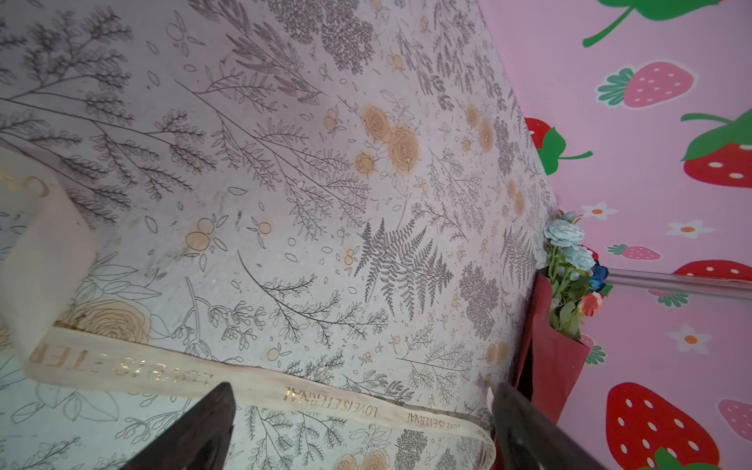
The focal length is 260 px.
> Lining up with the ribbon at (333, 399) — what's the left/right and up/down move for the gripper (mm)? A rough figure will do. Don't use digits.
left by twenty-six millimetres, down by one hundred thirty millimetres
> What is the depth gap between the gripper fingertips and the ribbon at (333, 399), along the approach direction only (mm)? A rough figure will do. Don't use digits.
ninety-one millimetres
